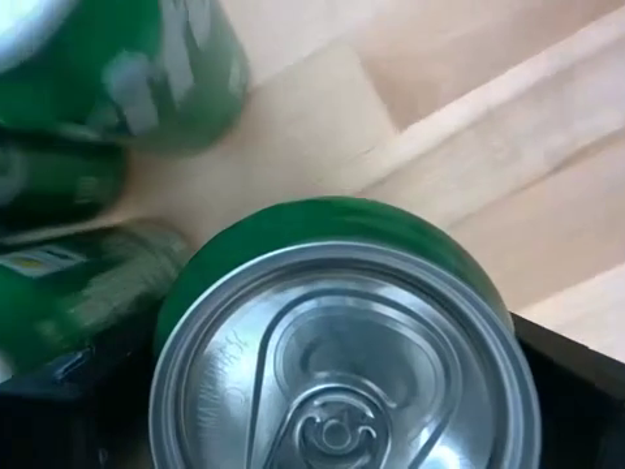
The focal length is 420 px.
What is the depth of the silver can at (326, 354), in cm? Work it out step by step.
True size ≈ 5.8 cm
Opposite edges: (162, 354), (522, 354)
Size in the image = 522 - 162 = 360 px
Depth = focal length × true size / size in the image = 420 × 5.8 / 360 = 6.8 cm
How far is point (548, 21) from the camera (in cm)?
16.9
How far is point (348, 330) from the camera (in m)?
0.070
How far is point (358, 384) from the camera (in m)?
0.070
